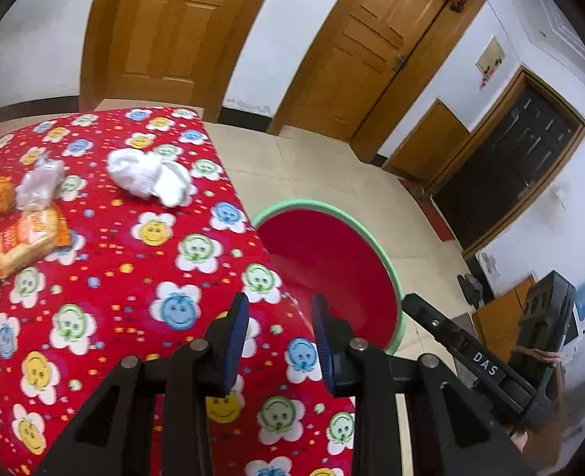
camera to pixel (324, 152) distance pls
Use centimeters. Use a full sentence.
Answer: From the viewpoint of this photo, pixel (324, 152) is 172.8 centimeters away.
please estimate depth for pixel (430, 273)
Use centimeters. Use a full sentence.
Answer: The distance between the lens and pixel (430, 273) is 142.1 centimeters.
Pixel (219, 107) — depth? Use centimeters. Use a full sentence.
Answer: Pixel (219, 107) lies at roughly 127.7 centimeters from the camera.
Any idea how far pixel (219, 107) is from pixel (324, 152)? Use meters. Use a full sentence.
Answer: The distance separating pixel (219, 107) and pixel (324, 152) is roughly 0.847 meters.
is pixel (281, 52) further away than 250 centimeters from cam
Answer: no
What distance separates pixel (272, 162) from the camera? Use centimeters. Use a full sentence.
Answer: In this image, the depth of pixel (272, 162) is roughly 135.2 centimeters.
